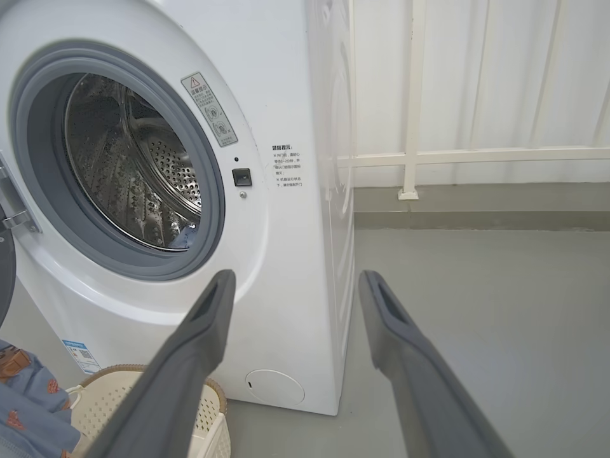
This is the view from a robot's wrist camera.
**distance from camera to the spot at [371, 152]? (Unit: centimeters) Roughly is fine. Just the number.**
110

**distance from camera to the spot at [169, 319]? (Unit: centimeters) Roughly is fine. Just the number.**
50

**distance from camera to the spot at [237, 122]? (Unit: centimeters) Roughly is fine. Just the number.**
33

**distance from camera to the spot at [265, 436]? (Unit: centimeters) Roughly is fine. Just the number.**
52

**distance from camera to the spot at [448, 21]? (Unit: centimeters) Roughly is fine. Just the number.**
89

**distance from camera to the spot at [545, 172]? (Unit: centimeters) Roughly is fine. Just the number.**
109

